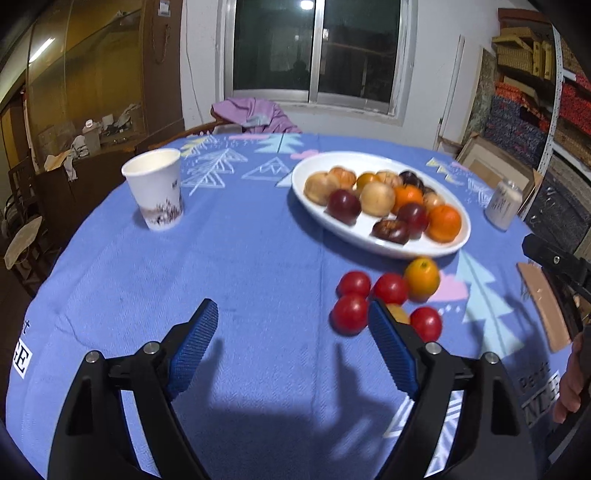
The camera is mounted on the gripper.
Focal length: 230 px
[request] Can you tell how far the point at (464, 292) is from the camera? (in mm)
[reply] Somewhere near 195 millimetres.
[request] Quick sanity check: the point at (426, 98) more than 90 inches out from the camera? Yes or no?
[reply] no
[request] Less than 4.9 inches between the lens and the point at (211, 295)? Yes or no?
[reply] no
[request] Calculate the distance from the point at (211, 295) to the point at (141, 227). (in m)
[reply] Somewhere around 0.150 metres.
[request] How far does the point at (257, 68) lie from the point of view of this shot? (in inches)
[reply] Roughly 43.1 inches.
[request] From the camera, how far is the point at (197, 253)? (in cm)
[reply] Depth: 21.8 centimetres.
